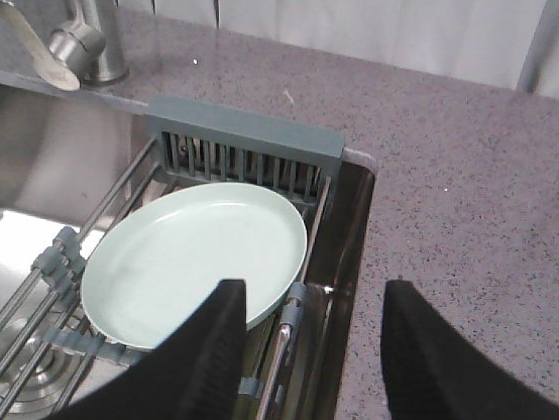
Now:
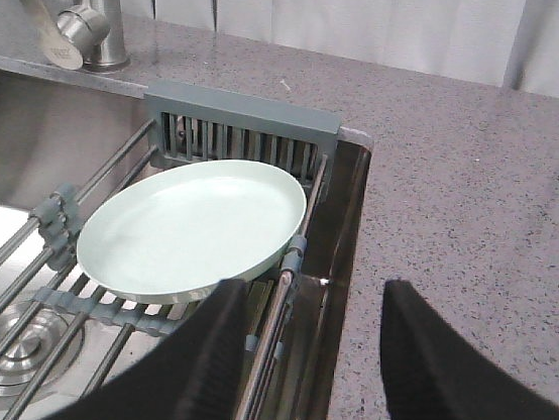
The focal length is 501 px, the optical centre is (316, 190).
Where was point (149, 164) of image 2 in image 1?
[153, 180]
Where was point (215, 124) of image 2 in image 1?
[217, 144]
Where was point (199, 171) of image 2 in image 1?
[201, 194]
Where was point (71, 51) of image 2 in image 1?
[66, 74]
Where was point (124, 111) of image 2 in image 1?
[125, 125]
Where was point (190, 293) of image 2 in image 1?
hidden
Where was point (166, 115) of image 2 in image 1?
[168, 134]
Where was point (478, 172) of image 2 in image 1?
[484, 201]
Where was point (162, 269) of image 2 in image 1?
[165, 308]
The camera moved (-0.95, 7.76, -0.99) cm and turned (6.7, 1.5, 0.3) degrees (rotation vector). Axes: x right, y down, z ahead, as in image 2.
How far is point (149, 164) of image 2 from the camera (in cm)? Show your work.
In image 1: (153, 180)
Lens distortion: small
With the camera's turn undone = (153, 180) rotated by (-6.7, -1.5, -0.3) degrees = (138, 240)
Shift in y = 240 − 164 = 76 px
Pixels from centre = 240 − 190 = 50 px
Depth = (focal length × move down − pixels from centre × move ahead) ÷ shift = (501 × 7.76 − 50 × (-0.99)) ÷ 76 = (3887.76 − (-49.5)) ÷ 76 = 3937.26 ÷ 76 = 51.8 cm
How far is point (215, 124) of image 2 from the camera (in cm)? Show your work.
In image 1: (217, 144)
Lens distortion: small
With the camera's turn undone = (217, 144) rotated by (-6.7, -1.5, -0.3) degrees = (204, 203)
Shift in y = 203 − 124 = 79 px
Pixels from centre = 203 − 190 = 13 px
Depth = (focal length × move down − pixels from centre × move ahead) ÷ shift = (501 × 7.76 − 13 × (-0.99)) ÷ 79 = (3887.76 − (-12.87)) ÷ 79 = 3900.63 ÷ 79 = 49.4 cm
